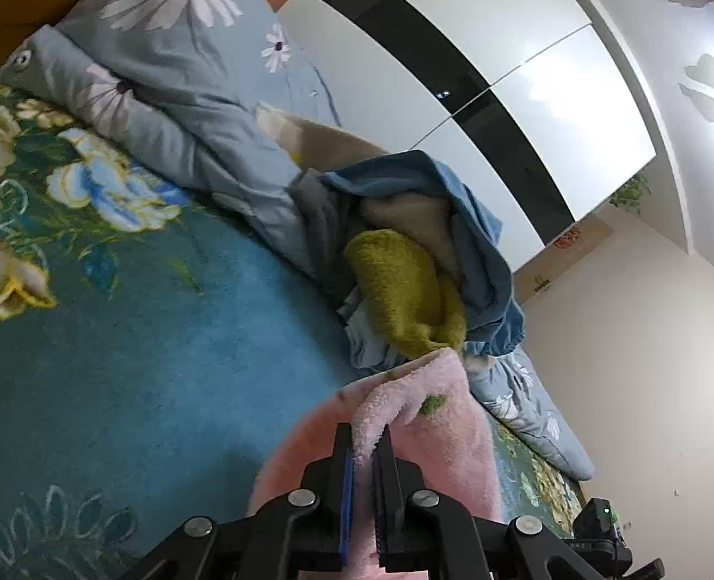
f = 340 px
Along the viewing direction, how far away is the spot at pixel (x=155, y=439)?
15.5 centimeters from the camera.
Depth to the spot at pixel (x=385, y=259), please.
It's 36.6 centimeters away.
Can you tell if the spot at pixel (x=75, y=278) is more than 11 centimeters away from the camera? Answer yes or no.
Yes
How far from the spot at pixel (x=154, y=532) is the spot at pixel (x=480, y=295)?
About 39.5 centimeters.
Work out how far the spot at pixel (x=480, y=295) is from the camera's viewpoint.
I'd estimate 39.0 centimeters.
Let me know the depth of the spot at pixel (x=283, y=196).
Around 39.3 centimeters.
